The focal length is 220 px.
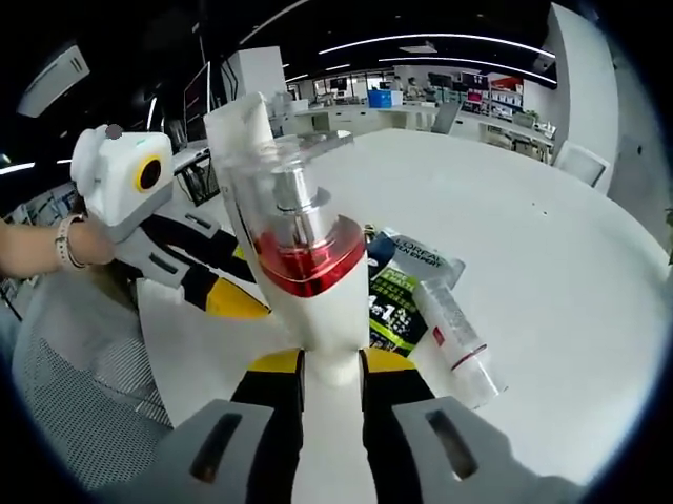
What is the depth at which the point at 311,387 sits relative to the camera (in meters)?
0.150

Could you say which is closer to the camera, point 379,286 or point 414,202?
point 379,286

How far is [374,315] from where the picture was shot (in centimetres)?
19.2

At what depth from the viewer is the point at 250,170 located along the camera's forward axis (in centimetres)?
6.1

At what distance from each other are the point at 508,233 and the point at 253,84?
14.790 feet

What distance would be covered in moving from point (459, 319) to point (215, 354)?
0.222 meters

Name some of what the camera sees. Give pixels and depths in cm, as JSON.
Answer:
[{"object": "white pump bottle", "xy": [300, 263], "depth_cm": 7.3}]

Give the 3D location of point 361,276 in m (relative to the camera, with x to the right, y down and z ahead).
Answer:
(0.011, 0.011, 0.091)

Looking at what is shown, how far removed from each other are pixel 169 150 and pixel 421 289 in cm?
23.7

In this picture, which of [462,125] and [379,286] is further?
[462,125]

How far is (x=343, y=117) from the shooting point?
2.536 meters

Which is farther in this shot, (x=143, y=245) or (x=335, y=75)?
(x=335, y=75)

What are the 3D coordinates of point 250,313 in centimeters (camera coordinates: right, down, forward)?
(-5.7, 4.3, 14.2)

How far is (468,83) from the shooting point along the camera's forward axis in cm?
293.0

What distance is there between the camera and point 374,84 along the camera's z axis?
447.6cm

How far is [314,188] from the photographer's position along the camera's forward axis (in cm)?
6.9

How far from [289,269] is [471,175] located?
518 millimetres

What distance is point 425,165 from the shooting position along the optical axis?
488mm
